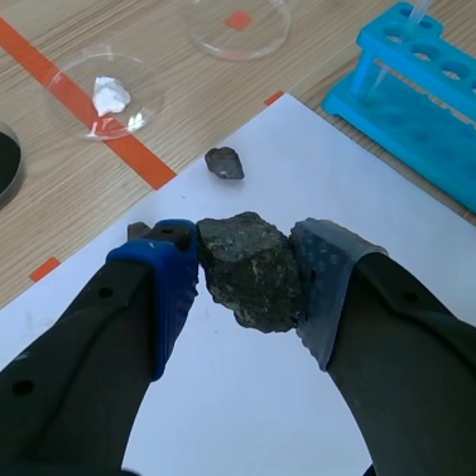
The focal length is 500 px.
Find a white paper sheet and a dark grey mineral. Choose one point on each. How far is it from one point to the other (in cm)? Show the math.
White paper sheet: at (245, 400), depth: about 27.9 cm
Dark grey mineral: at (248, 268), depth: about 14.3 cm
Offset in the image plane: about 8.2 cm
Depth offset = 27.9 - 14.3 = 13.6 cm
Distance = sqrt(offset in the image plane^2 + depth offset^2) = sqrt(8.2^2 + 13.6^2) = 15.9 cm
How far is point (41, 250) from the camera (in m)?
0.32
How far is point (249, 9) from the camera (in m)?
0.44
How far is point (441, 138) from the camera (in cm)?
35.5
